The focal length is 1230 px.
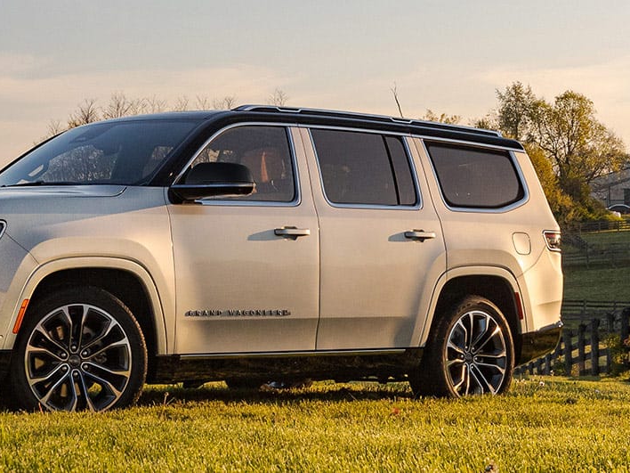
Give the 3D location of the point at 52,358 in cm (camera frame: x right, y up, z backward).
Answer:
(-148, -69, -686)

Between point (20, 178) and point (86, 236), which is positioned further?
point (20, 178)

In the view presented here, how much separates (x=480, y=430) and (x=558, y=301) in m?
3.50

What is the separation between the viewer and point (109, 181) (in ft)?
24.3

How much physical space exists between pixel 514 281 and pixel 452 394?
3.53ft

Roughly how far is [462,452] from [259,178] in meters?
2.85

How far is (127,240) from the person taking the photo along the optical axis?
22.7 feet

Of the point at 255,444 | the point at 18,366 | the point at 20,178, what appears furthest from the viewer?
the point at 20,178

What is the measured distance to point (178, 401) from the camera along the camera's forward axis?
8.19m

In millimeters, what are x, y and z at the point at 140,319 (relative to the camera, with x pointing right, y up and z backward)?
(-1039, -494, -7259)

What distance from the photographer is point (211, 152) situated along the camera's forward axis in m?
7.71

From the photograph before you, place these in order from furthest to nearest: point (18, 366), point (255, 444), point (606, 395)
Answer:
point (606, 395) > point (18, 366) > point (255, 444)

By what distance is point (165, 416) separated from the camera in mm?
6899

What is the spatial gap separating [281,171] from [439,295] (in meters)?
1.64

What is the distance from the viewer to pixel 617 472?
502cm

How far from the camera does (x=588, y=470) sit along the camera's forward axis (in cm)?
509

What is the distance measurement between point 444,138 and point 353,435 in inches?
145

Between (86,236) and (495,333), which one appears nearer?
(86,236)

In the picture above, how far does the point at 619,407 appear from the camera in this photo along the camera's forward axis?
29.1ft

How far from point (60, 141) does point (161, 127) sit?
90cm

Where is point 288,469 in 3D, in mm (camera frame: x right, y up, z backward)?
(-108, -956, -5056)

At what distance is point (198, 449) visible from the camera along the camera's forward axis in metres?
5.44

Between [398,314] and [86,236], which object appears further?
[398,314]
